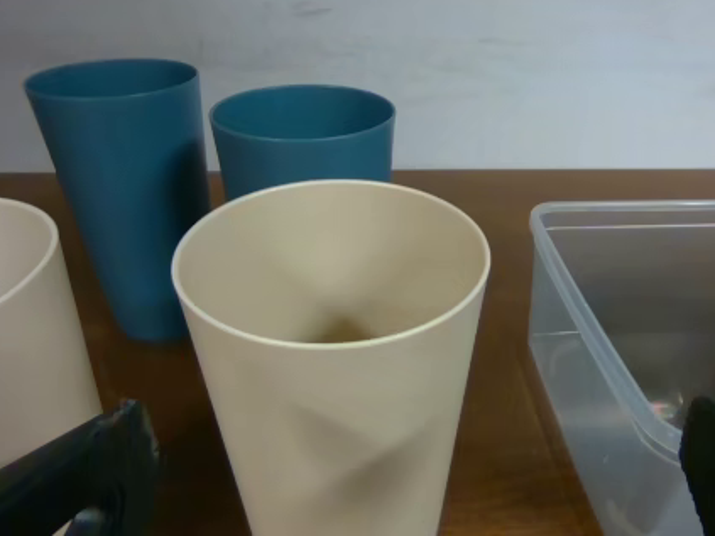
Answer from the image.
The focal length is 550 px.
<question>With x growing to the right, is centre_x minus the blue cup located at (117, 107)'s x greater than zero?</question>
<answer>yes</answer>
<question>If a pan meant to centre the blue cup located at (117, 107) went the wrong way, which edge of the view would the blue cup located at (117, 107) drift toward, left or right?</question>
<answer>left</answer>
